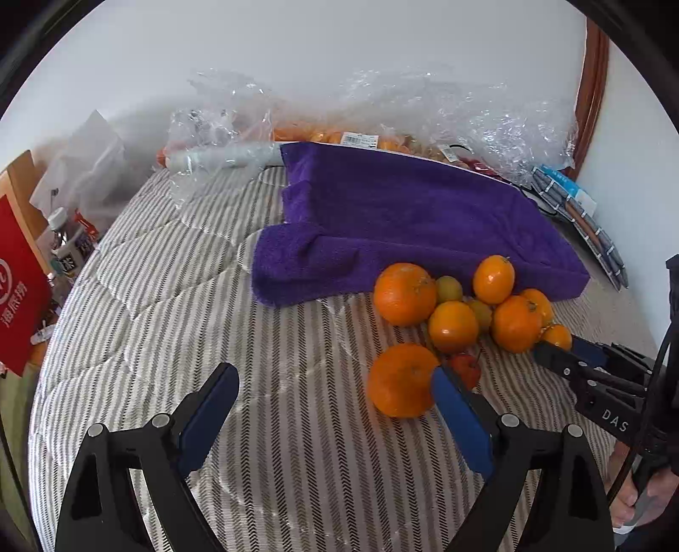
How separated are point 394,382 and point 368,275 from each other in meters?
0.080

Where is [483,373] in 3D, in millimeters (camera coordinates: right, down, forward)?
(100, 53, 151)

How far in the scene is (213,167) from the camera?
0.757 feet

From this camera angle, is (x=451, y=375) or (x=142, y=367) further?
(x=142, y=367)

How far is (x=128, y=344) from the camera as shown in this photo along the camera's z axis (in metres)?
0.134

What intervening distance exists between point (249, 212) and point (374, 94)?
32.4 cm

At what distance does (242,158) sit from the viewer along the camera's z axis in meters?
0.255

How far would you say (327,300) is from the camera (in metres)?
0.179

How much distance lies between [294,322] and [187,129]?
0.885ft

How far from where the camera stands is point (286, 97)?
353 mm

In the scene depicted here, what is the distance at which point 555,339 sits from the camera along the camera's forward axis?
14.9 cm

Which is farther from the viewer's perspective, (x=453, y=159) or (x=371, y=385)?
(x=453, y=159)

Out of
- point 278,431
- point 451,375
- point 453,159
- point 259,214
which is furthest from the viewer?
point 453,159

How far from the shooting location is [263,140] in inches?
9.55

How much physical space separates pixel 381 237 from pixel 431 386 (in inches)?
5.74

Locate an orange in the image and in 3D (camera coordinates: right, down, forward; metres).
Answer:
(401, 380), at (0.032, 0.041, 0.117)

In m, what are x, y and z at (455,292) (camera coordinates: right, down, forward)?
(0.083, -0.002, 0.167)

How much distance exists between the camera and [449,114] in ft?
1.170
